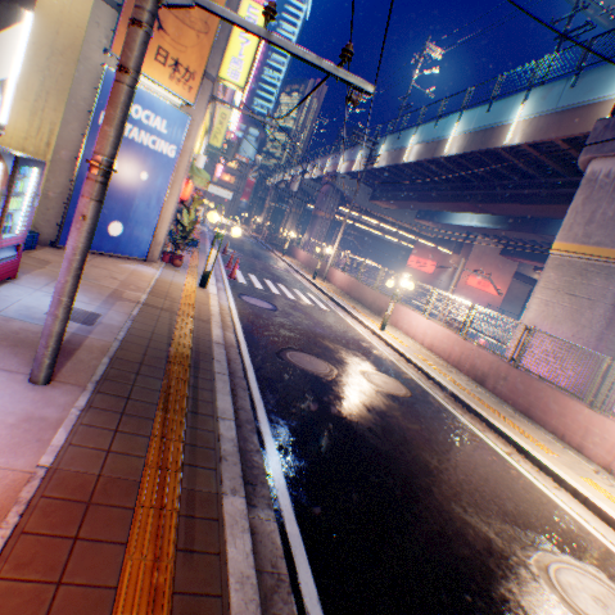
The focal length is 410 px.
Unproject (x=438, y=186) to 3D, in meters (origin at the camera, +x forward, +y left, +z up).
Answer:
(28.78, -9.29, 8.55)

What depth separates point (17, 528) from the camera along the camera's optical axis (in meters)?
2.75

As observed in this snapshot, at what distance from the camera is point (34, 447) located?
3493 mm

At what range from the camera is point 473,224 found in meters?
33.3

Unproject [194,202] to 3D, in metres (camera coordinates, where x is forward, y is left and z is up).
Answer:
(13.28, 3.66, 3.43)

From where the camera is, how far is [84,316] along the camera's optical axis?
6610mm

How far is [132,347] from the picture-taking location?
6.15 meters

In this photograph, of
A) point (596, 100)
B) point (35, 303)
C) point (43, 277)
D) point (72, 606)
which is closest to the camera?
point (72, 606)

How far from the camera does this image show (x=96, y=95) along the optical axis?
951cm

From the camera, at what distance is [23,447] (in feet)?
11.3

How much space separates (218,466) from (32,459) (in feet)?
5.23

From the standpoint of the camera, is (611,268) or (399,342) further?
(399,342)

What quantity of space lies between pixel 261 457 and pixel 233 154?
98.4 ft

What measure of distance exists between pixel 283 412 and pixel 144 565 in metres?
3.64

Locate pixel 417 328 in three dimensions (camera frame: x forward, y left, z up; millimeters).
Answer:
(16517, -4453, -810)

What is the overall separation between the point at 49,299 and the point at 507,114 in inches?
793

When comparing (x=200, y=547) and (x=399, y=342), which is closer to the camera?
(x=200, y=547)

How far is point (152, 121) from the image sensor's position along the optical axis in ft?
35.0

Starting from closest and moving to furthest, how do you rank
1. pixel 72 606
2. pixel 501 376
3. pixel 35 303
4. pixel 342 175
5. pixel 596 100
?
pixel 72 606 → pixel 35 303 → pixel 501 376 → pixel 596 100 → pixel 342 175

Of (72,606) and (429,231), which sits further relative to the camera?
(429,231)

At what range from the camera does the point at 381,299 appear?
65.6ft

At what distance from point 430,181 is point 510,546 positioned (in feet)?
93.8

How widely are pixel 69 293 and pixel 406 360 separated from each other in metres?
10.7
